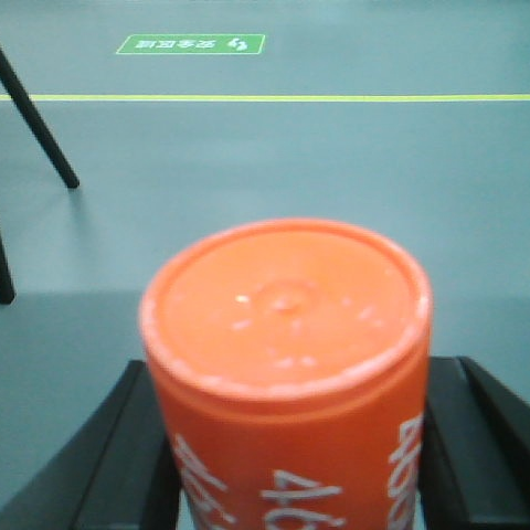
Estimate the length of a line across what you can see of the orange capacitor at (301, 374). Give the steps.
Physical size ≈ 4.9 cm
Endpoints: (150, 374), (427, 374)
Apparent size = 427 − 150 = 277 px
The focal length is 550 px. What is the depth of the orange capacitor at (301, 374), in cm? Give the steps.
Distance from the camera = focal length × physical size / apparent size = 550 × 4.9 / 277 = 9.7 cm
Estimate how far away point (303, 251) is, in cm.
11.2
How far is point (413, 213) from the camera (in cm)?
183.4
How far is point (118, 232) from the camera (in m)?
1.787
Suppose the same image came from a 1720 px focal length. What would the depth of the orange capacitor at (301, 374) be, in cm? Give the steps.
Distance from the camera = focal length × physical size / apparent size = 1720 × 4.9 / 277 = 30.4 cm
